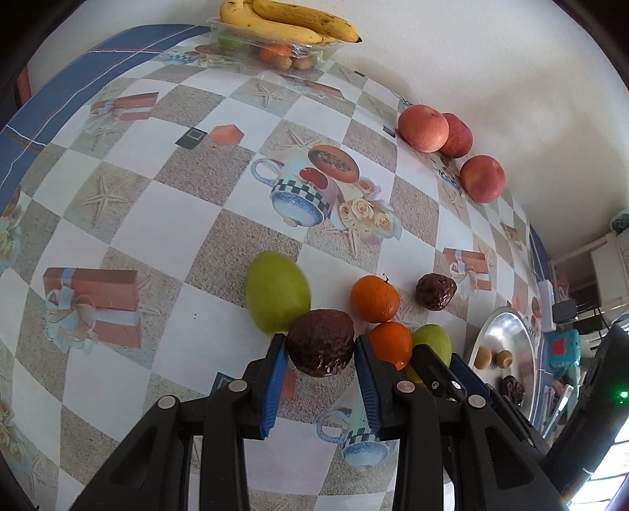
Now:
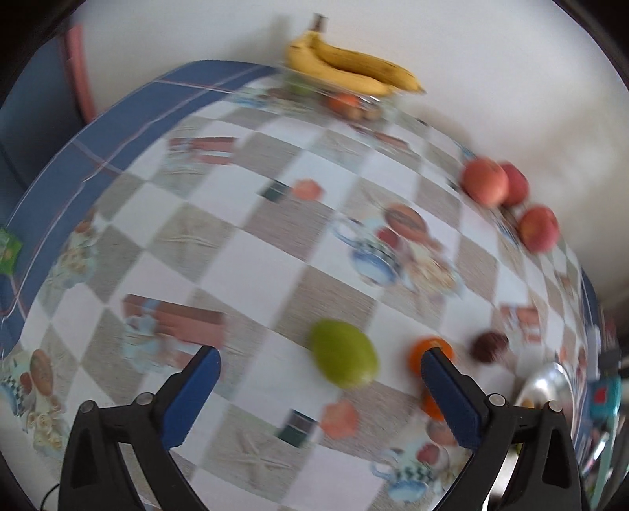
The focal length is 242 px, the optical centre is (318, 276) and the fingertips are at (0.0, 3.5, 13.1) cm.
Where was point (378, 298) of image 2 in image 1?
[303, 240]
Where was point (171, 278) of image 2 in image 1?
[86, 242]
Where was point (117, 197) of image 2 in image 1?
[40, 171]
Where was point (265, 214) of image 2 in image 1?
[181, 163]
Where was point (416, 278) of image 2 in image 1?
[347, 219]
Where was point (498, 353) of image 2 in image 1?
[446, 298]
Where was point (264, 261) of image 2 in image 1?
[178, 210]
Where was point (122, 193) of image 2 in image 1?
[44, 166]
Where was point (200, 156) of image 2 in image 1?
[120, 114]
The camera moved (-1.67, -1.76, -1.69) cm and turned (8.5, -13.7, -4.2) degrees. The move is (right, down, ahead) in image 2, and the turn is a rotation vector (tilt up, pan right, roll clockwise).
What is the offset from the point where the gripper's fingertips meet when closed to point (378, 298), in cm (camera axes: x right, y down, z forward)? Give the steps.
Same point in image 1: (303, 240)
Lens distortion: small
Without the rotation = (303, 240) rotated by (-8.5, 13.7, 4.2) degrees = (363, 277)
Disparity in y = 277 - 298 = -21 px
Pixels from centre = 277 - 276 = 1 px
Depth = (focal length * move down - pixels from centre * move ahead) / disparity = (242 * (-1.76) - 1 * (-1.69)) / (-21) = (-425.92 - (-1.69)) / (-21) = -424.23 / (-21) = 20.2 cm
Right of the camera ≈ 5.2 cm
Down from the camera ≈ 1.9 cm
From the fingertips = (right, down, depth) - fingertips = (5.2, 1.9, 20.2) - (0.0, 3.5, 13.1) = (5.2, -1.6, 7.1) cm
Would the fingertips close on that exact spot? no
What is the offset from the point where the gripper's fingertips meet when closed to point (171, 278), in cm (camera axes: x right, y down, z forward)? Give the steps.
Same point in image 1: (86, 242)
Lens distortion: too large to triangulate
Estimated depth ≈ 16.9 cm
Right of the camera ≈ -11.9 cm
Down from the camera ≈ 0.1 cm
From the fingertips = (right, down, depth) - fingertips = (-11.9, 0.1, 16.9) - (0.0, 3.5, 13.1) = (-11.9, -3.4, 3.8) cm
Would the fingertips close on that exact spot? no
